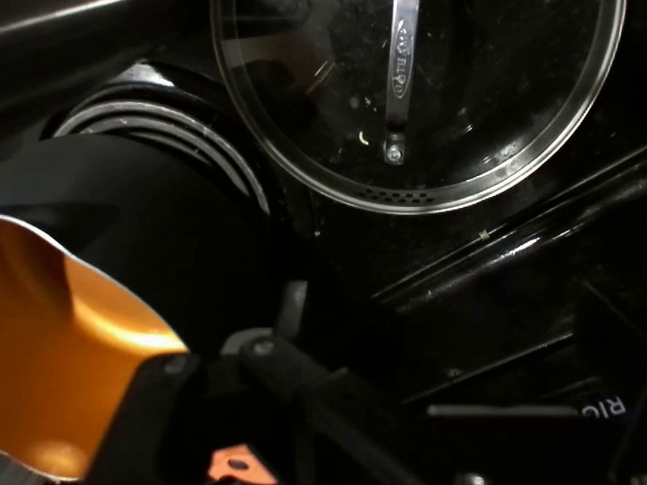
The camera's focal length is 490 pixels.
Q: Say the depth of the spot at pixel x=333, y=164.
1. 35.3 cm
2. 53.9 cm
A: 1
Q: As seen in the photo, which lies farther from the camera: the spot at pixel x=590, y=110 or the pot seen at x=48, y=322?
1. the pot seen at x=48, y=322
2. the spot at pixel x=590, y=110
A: 1
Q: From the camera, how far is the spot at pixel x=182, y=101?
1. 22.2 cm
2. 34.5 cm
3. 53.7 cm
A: 2
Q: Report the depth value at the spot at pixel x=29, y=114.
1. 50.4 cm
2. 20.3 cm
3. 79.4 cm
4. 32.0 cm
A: 2
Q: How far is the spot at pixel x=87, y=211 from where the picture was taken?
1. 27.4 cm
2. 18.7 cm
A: 1
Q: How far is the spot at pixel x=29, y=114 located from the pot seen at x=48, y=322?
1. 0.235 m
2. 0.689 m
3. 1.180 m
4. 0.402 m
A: 1
